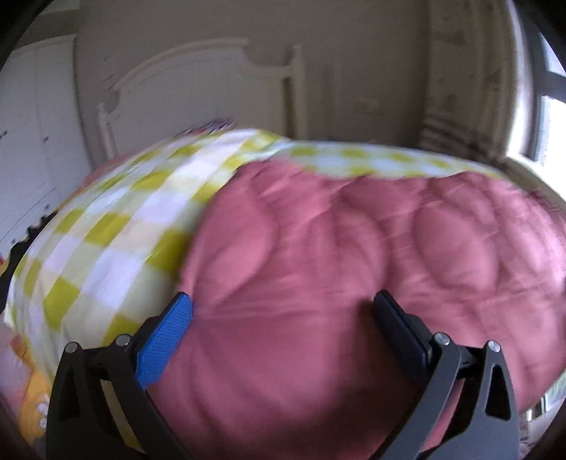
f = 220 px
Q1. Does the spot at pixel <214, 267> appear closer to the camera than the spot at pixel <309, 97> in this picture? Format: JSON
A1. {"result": true}

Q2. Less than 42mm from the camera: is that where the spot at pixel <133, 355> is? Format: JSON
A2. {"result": false}

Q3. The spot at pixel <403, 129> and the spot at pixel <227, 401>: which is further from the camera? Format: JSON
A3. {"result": "spot at pixel <403, 129>"}

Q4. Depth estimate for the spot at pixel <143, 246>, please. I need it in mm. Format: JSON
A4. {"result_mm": 200}

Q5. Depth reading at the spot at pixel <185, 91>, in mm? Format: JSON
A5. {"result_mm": 1031}

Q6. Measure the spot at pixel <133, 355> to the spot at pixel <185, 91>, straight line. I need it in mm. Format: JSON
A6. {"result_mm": 1421}

